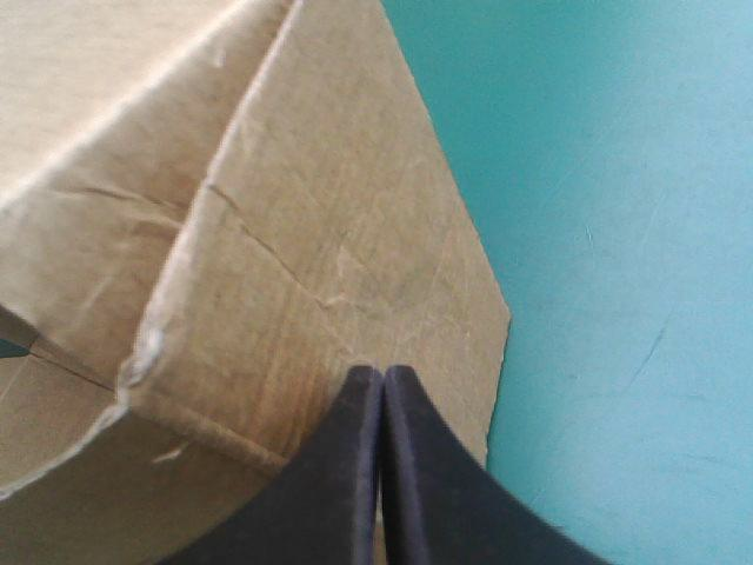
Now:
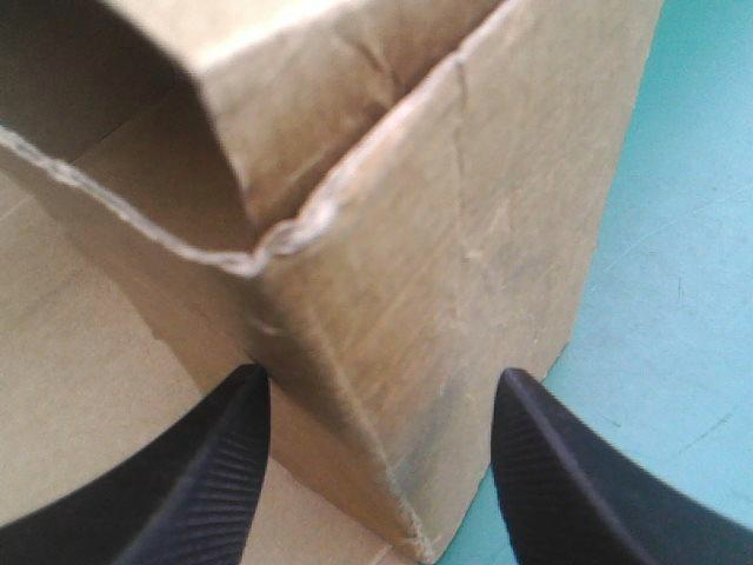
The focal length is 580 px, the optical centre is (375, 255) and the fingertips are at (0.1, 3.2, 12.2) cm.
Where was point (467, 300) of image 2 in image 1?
[353, 335]
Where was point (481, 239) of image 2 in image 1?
[335, 285]
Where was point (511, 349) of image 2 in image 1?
[440, 352]
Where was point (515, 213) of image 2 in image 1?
[359, 251]
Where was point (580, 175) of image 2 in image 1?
[411, 194]
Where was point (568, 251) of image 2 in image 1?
[448, 251]
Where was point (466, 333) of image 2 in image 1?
[372, 360]
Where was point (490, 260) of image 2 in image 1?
[357, 296]
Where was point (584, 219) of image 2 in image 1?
[446, 221]
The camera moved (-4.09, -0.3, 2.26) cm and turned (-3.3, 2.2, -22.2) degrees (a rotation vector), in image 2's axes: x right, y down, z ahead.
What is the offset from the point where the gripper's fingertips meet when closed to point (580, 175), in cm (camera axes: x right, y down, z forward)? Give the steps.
In image 1: (411, 194)
Lens distortion: small
Corrected for the turn = (411, 194) rotated by (3.3, -2.2, 22.2) degrees = (416, 175)
Disparity in x = 416 − 580 = -164 px
Pixels from centre = 416 − 375 = 41 px
Depth = (focal length × move right − pixels from centre × move ahead) ÷ disparity = (580 × (-4.09) − 41 × 2.26) ÷ (-164) = (-2372.2 − 92.66) ÷ (-164) = -2464.86 ÷ (-164) = 15.0 cm
Right of the camera = (x − centre x) × depth ÷ focal length = (580 − 375) × 15.0 ÷ 580 = 5.3 cm
Down from the camera = (y − centre y) × depth ÷ focal length = (175 − 255) × 15.0 ÷ 580 = -2.1 cm
Offset = (right, down, depth) − fingertips = (5.3, -2.1, 15.0) − (0.1, 3.2, 12.2) = (5.2, -5.3, 2.8) cm
Is that point where the fingertips would close? no
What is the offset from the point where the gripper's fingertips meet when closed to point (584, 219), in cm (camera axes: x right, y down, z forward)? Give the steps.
In image 1: (446, 221)
Lens distortion: small
Corrected for the turn = (446, 221) rotated by (3.3, -2.2, 22.2) degrees = (438, 214)
Disparity in x = 438 − 584 = -146 px
Pixels from centre = 438 − 375 = 63 px
Depth = (focal length × move right − pixels from centre × move ahead) ÷ disparity = (580 × (-4.09) − 63 × 2.26) ÷ (-146) = (-2372.2 − 142.38) ÷ (-146) = -2514.58 ÷ (-146) = 17.2 cm
Right of the camera = (x − centre x) × depth ÷ focal length = (584 − 375) × 17.2 ÷ 580 = 6.2 cm
Down from the camera = (y − centre y) × depth ÷ focal length = (219 − 255) × 17.2 ÷ 580 = -1.1 cm
Offset = (right, down, depth) − fingertips = (6.2, -1.1, 17.2) − (0.1, 3.2, 12.2) = (6.1, -4.3, 5.0) cm
Is that point where the fingertips would close? no
